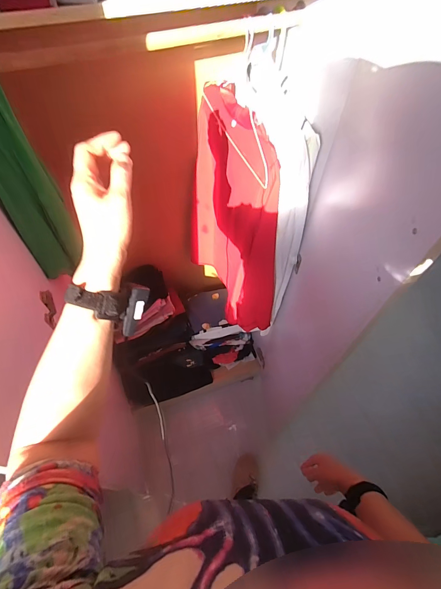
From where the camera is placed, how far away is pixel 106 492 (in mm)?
1197

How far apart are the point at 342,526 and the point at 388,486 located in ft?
5.38

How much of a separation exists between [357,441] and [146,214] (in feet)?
5.20

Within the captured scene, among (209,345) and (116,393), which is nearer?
(116,393)

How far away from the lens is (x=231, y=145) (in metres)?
0.78

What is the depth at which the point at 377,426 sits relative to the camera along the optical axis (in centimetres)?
160.0

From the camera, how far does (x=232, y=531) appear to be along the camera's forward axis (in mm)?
285

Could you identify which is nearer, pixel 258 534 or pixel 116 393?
pixel 258 534

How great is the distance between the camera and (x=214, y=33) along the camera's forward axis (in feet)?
1.92

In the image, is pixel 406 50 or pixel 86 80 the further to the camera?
pixel 86 80

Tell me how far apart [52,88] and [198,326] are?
959 mm

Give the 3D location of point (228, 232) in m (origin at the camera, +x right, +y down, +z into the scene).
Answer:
(0.023, -0.199, 0.991)

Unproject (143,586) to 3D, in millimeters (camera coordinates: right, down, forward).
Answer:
(-56, 212, 203)

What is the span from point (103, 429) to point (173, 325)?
55.0 cm

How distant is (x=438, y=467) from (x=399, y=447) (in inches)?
6.79

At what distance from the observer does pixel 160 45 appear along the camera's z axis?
567 millimetres

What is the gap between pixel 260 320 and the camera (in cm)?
103.4

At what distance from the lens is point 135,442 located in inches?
52.42

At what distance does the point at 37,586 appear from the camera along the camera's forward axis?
0.580 feet

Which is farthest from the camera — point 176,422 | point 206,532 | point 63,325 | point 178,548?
point 176,422

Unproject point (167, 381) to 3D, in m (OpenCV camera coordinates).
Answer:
(-0.260, 0.422, 1.408)

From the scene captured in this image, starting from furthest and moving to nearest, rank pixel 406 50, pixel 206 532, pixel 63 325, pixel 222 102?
pixel 222 102 → pixel 406 50 → pixel 63 325 → pixel 206 532

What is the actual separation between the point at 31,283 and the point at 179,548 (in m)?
0.62
